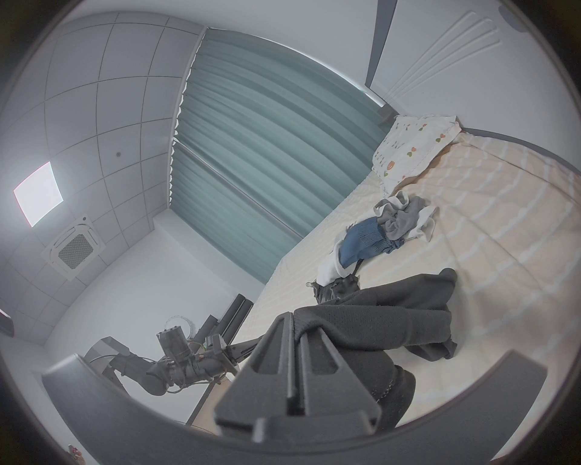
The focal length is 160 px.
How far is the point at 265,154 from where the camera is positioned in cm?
165.8

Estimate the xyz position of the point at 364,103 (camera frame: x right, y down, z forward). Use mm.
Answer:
(661, -1151, 1070)

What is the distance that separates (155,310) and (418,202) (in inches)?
143.11

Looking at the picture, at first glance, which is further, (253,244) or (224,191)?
(253,244)

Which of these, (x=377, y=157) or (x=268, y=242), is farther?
(x=268, y=242)

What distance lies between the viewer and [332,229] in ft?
3.571

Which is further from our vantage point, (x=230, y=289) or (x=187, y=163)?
(x=230, y=289)

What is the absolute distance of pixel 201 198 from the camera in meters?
2.418

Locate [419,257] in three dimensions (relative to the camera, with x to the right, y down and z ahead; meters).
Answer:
(0.320, 0.063, 0.316)

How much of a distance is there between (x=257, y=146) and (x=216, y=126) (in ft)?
2.164

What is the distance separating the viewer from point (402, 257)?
37.1cm

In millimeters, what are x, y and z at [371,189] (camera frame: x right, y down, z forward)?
(491, -255, 866)

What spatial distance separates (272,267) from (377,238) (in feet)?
8.152

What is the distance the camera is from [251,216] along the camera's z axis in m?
2.248

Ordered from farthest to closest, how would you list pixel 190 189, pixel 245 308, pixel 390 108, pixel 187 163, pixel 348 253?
1. pixel 245 308
2. pixel 190 189
3. pixel 187 163
4. pixel 390 108
5. pixel 348 253

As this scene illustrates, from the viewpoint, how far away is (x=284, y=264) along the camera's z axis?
5.624 feet

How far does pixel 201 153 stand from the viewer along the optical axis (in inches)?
75.20

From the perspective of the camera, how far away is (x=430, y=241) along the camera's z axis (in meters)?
0.310

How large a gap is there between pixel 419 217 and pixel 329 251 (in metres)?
0.571

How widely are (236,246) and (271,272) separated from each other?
0.819 metres

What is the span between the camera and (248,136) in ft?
5.222

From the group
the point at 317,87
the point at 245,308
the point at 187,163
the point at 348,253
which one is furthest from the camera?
the point at 245,308

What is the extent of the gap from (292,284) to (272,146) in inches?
55.70
